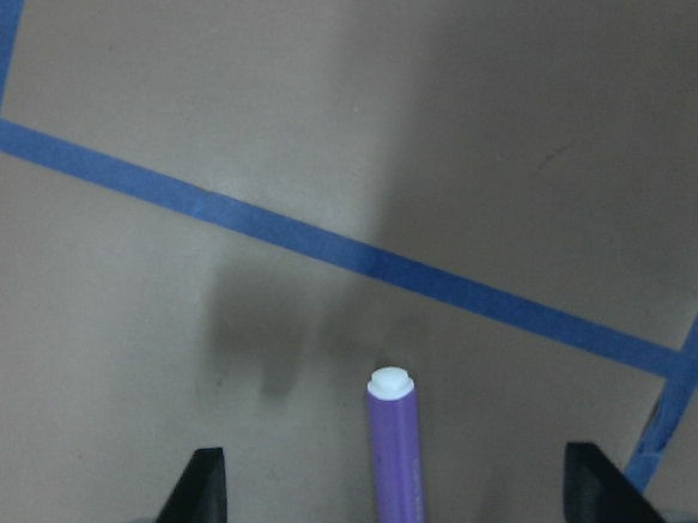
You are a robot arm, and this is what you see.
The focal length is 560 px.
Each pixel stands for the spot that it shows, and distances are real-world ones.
Question: Tell me how far it is between the spot at pixel (544, 352) and the spot at pixel (24, 411).
Answer: 17.8 cm

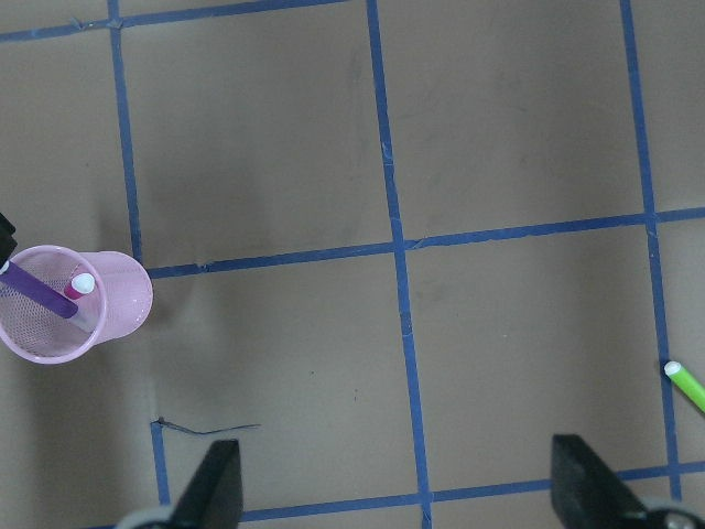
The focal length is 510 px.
Question: Tell me how far it is between the spot at pixel (620, 57) and the spot at pixel (218, 494).
Answer: 51.9 cm

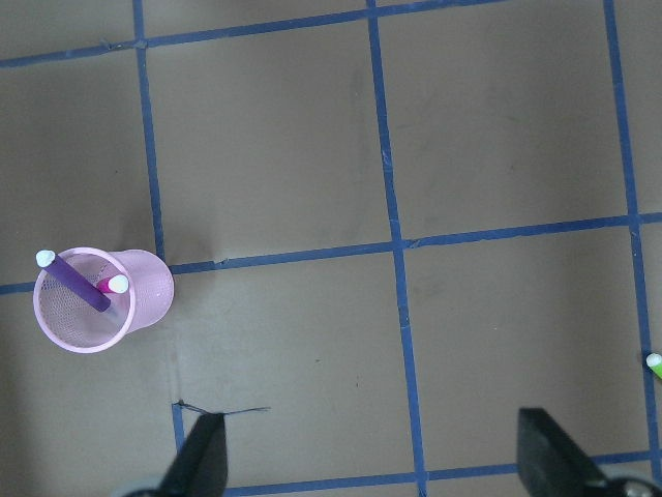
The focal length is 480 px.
Question: Tell me how far it is between the spot at pixel (43, 47) and the spot at pixel (341, 66).
Answer: 31.7 cm

